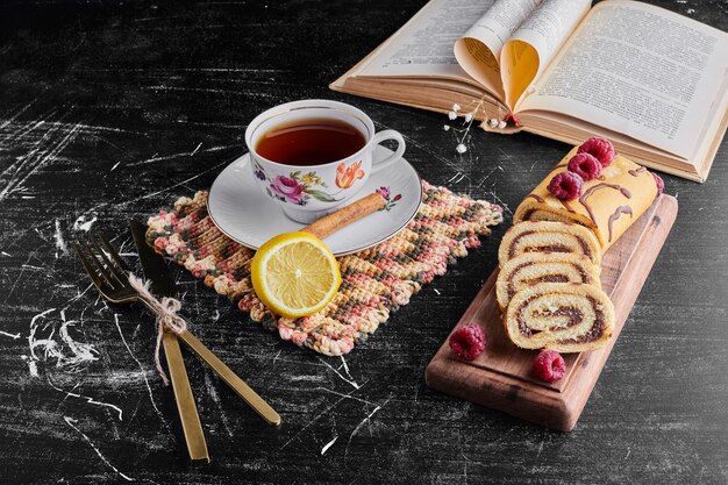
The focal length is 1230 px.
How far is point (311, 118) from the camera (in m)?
0.890
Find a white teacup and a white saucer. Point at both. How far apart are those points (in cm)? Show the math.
White teacup: pixel (322, 177), depth ≈ 83.8 cm
White saucer: pixel (270, 218), depth ≈ 87.1 cm
Offset across the image ≈ 4.7 cm
Depth offset = 87.1 - 83.8 = 3.3 cm
Distance = sqrt(offset across the image^2 + depth offset^2) = sqrt(4.7^2 + 3.3^2) = 5.7 cm
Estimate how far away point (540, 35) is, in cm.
99.0
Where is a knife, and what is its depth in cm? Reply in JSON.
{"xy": [173, 349], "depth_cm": 79.4}
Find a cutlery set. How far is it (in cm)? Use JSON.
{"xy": [163, 287], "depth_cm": 83.5}
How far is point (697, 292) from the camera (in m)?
0.832
